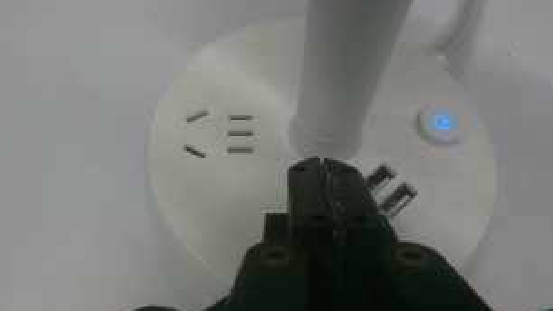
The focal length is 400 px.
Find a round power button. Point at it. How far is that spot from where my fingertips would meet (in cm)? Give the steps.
Where the fingertips would meet: pixel (312, 195), depth ≈ 11.2 cm
Round power button: pixel (439, 122), depth ≈ 13.3 cm
Forward = object depth - fingertip depth = 13.3 - 11.2 = 2.1 cm
Right of the fingertips ≈ 4.4 cm
Down from the fingertips ≈ -2.3 cm
Total distance = √(forward² + right² + down²) = √(2.1² + 4.4² + (-2.3)²) = 5.4 cm
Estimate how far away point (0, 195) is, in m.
0.14
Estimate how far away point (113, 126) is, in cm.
16.3
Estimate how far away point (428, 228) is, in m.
0.12
